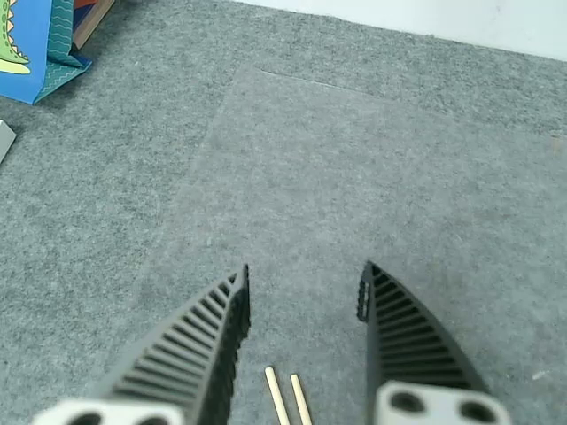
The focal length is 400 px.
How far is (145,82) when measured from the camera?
394 millimetres

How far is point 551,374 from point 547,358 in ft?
0.035

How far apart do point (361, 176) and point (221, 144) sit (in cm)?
12.8

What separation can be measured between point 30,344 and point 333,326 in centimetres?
21.7

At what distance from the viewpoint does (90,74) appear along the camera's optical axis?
398 millimetres

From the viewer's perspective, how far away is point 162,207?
0.334 m

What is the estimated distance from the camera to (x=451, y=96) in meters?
0.390

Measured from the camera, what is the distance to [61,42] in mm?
361

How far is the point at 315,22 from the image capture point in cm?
43.6

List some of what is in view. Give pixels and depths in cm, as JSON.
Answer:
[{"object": "blue printed box", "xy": [31, 35], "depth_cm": 34.0}]

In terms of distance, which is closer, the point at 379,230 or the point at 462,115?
the point at 379,230

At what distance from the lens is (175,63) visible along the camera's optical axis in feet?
1.333

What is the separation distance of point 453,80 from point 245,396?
0.346 metres

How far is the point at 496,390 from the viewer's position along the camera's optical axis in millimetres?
274

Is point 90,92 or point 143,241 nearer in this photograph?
point 143,241

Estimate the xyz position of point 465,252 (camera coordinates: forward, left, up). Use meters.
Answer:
(0.318, -0.145, -0.032)

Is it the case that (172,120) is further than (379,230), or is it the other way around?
(172,120)

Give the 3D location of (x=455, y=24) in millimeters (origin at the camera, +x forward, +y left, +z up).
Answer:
(413, -179, 194)
